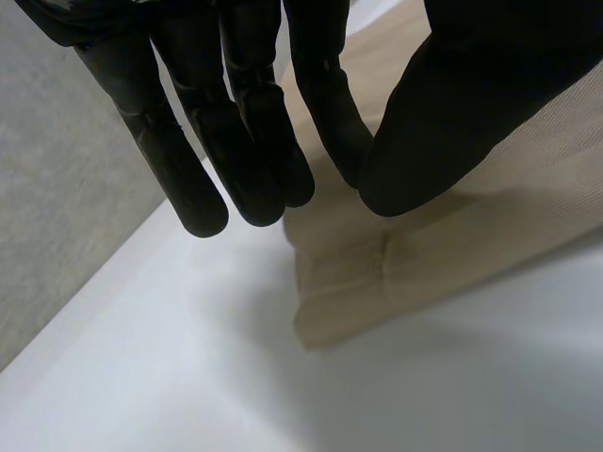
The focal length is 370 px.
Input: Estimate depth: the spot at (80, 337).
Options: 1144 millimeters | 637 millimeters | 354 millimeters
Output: 354 millimeters
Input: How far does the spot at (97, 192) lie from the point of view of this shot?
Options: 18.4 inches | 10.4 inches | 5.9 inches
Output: 18.4 inches
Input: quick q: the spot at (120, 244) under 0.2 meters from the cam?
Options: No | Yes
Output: No
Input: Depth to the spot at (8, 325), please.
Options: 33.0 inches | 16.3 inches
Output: 16.3 inches
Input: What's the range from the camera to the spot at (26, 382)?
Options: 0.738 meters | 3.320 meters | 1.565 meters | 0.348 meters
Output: 0.348 meters
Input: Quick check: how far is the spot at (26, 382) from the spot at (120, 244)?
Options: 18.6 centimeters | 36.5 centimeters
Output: 18.6 centimeters
